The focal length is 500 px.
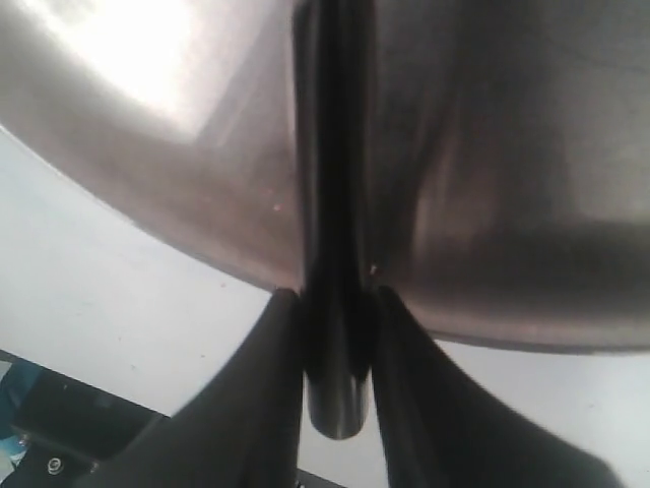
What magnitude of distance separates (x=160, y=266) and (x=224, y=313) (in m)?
0.029

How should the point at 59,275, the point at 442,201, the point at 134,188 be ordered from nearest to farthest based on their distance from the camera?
1. the point at 442,201
2. the point at 134,188
3. the point at 59,275

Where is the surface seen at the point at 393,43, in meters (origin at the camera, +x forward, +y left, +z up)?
(0.104, -0.014, 0.037)

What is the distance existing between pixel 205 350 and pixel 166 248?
0.184 feet

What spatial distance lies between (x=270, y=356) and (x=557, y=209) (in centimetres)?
7.3

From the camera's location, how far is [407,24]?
0.101 m

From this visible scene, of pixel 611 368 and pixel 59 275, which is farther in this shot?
pixel 59 275

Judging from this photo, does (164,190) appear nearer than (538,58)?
No

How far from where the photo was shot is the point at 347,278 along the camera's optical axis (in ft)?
0.361

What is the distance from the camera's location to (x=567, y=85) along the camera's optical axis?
0.322 ft

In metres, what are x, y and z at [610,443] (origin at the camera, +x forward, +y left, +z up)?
(0.168, -0.095, -0.074)

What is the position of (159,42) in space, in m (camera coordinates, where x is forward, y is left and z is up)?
(0.119, 0.039, 0.042)

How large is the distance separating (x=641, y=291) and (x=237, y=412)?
0.096 metres

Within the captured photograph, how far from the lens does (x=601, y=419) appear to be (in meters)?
0.161

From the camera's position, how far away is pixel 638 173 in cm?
10.3

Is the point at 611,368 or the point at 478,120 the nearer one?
the point at 478,120

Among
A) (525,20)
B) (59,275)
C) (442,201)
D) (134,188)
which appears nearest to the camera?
(525,20)

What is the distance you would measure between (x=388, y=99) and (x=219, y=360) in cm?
14.2

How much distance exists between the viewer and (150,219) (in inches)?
5.93

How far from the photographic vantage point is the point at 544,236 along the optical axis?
12.0 centimetres

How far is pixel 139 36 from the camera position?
0.393 feet

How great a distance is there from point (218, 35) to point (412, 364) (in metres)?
0.082

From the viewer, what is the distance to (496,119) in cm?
10.8
